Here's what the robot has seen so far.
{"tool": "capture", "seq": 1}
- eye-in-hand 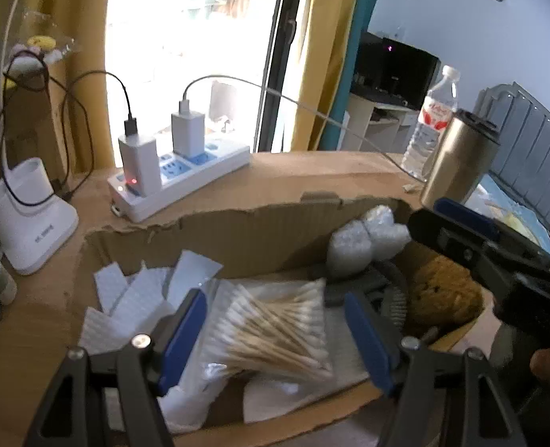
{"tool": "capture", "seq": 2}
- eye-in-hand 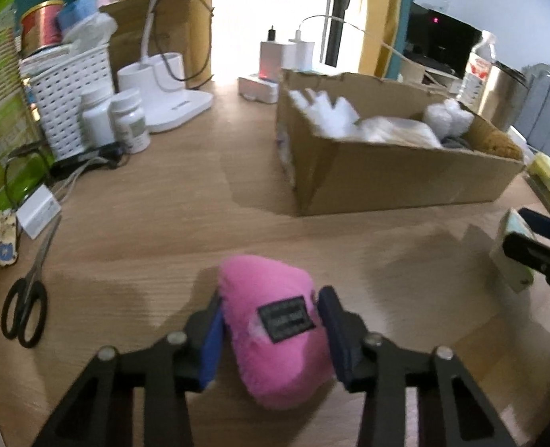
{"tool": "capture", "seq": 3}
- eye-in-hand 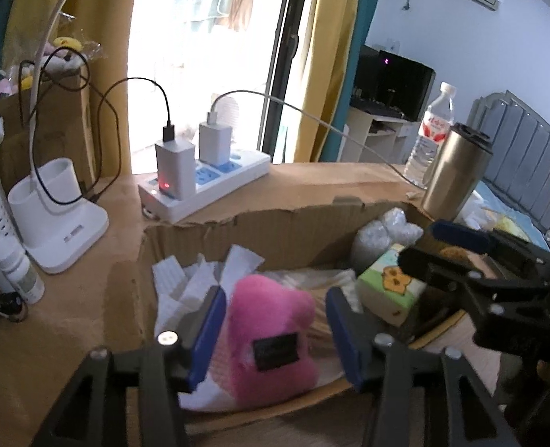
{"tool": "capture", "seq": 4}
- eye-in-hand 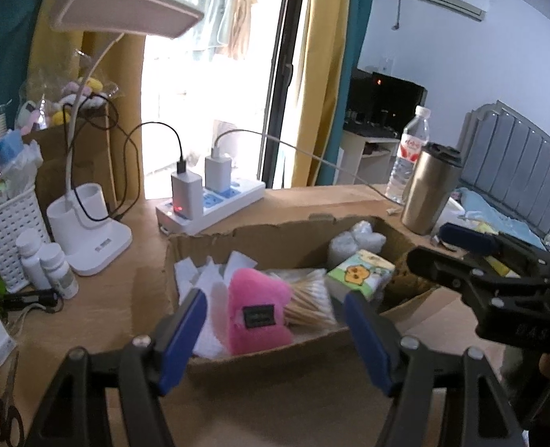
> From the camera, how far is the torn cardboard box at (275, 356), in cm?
The depth of the torn cardboard box at (275, 356) is 15.6 centimeters.
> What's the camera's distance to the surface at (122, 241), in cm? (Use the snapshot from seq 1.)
The distance between the lens and the surface at (122, 241) is 13.3 centimeters.
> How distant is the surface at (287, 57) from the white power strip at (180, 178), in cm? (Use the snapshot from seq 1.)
The distance of the white power strip at (180, 178) from the surface at (287, 57) is about 100.7 centimeters.
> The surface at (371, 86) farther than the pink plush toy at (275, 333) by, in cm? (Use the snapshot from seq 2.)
Along the viewing axis, the surface at (371, 86) lies beyond the pink plush toy at (275, 333) by 12.1 centimeters.
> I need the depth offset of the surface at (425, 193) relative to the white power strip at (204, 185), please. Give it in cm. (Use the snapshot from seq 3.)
The offset in depth of the surface at (425, 193) relative to the white power strip at (204, 185) is 9.4 centimeters.
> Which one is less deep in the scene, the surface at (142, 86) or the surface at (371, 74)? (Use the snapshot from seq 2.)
Of the two, the surface at (142, 86) and the surface at (371, 74), the one nearest the camera is the surface at (142, 86).
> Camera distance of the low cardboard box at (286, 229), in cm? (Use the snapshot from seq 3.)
The distance from the camera to the low cardboard box at (286, 229) is 19.4 centimeters.
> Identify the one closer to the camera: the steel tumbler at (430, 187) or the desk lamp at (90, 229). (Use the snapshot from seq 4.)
Of the steel tumbler at (430, 187) and the desk lamp at (90, 229), nearest the camera position is the desk lamp.
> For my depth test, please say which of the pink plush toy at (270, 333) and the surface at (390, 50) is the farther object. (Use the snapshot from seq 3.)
Of the pink plush toy at (270, 333) and the surface at (390, 50), the one with the larger depth is the surface at (390, 50).
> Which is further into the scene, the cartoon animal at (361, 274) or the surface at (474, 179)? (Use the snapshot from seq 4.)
Of the cartoon animal at (361, 274) and the surface at (474, 179), the one with the larger depth is the surface at (474, 179).
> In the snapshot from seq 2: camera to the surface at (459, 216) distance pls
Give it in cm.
The image puts the surface at (459, 216) at a depth of 18.4 centimeters.
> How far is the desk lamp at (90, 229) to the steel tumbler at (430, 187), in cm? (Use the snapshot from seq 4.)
The distance from the desk lamp at (90, 229) to the steel tumbler at (430, 187) is 53.2 centimeters.
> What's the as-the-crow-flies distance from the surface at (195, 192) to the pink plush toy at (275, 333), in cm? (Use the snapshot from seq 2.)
Measured in 3D, the distance from the surface at (195, 192) to the pink plush toy at (275, 333) is 13.0 centimeters.
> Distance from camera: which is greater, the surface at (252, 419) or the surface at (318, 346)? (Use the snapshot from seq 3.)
Measured from the camera, the farther of the surface at (252, 419) and the surface at (318, 346) is the surface at (318, 346).
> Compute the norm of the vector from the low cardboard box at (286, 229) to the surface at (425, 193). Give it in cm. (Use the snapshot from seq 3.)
Measured point to point, the low cardboard box at (286, 229) and the surface at (425, 193) are 31.5 centimeters apart.
